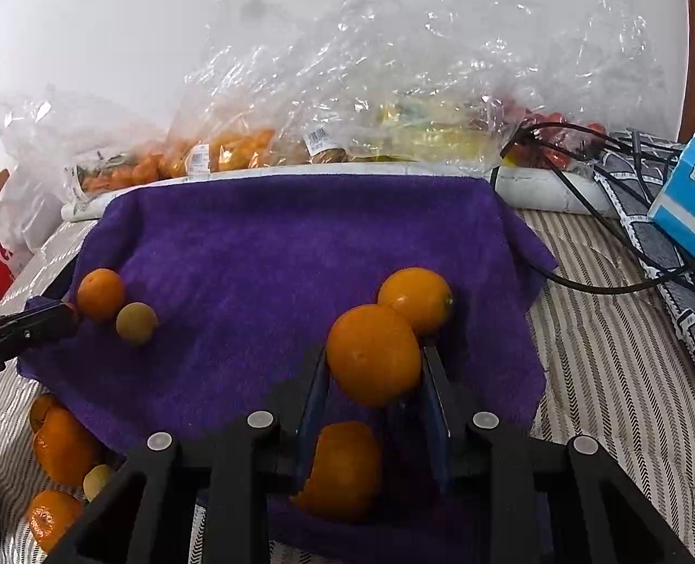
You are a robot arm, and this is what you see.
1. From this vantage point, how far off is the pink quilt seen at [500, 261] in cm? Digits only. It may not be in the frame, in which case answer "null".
null
2. Determine whether pixel [287, 289] is located at a distance greater than 10cm from the camera. (yes/no)
yes
3. Depth of pixel [508, 55] from the viewer in cm? Digits only.
23.5
4. Now find how far pixel [241, 378] is from the orange seen at [373, 355]. Measure in cm. Digits only. It may not be in the frame, in which case answer "null".
8.8
